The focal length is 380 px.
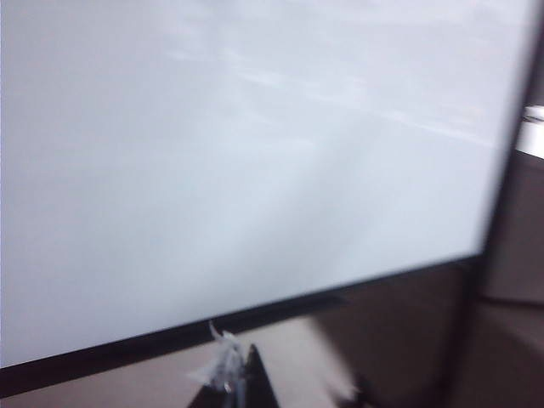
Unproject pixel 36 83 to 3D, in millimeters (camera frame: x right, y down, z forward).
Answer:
(-205, -102, 327)

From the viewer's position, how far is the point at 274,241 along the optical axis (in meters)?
0.50

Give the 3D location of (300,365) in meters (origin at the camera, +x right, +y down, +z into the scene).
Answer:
(0.072, 0.547, 1.322)

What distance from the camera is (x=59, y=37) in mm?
318

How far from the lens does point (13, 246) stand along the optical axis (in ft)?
1.22

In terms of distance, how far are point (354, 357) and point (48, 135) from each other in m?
1.27

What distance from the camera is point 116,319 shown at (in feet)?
1.46

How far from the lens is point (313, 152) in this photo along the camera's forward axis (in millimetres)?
468

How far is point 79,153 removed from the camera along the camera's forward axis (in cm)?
36.3

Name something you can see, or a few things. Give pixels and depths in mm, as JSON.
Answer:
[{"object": "whiteboard", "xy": [213, 153], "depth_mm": 413}]

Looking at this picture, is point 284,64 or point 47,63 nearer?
point 47,63

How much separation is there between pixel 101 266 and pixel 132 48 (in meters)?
0.23

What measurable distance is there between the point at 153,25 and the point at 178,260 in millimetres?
247

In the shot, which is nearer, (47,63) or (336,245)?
(47,63)

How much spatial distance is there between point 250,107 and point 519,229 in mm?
1482

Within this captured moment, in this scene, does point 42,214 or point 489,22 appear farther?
point 489,22

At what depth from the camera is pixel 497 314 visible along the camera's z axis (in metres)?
1.62

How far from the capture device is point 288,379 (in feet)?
4.16
